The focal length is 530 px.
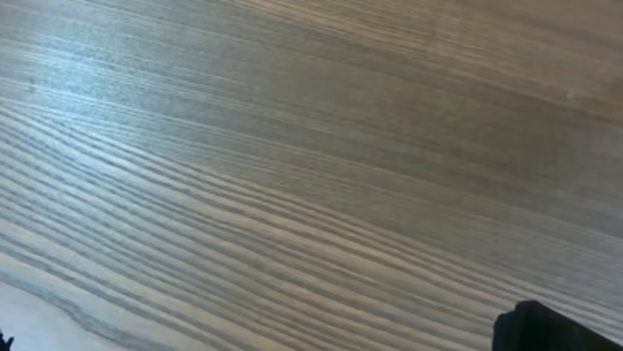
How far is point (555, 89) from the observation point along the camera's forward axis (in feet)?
1.248

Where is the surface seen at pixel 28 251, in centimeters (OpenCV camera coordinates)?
(-18.5, 5.0, 32.9)

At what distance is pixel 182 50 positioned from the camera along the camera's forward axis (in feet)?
1.177

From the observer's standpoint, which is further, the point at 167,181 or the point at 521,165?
the point at 521,165

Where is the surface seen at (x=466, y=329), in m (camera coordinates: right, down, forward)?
(0.097, 0.097, 0.350)

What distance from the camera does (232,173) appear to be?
1.146ft

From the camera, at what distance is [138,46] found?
0.356m

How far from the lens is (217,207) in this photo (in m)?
0.345

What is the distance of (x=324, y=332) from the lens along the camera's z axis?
34.1 centimetres

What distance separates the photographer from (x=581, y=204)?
370 mm

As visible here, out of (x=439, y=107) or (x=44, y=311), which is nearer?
(x=44, y=311)

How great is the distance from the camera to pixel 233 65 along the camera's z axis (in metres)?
0.361

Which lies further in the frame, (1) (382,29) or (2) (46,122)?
(1) (382,29)

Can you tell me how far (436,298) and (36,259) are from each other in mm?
260

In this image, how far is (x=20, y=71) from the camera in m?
0.345

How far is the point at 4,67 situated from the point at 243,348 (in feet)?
0.830

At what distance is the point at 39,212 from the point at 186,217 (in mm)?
98

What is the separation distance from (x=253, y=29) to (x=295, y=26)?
0.030m

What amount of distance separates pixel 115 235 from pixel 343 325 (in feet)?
0.519

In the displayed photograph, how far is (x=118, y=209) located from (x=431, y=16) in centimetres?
25.6

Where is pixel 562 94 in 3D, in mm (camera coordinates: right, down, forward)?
(173, -57, 380)
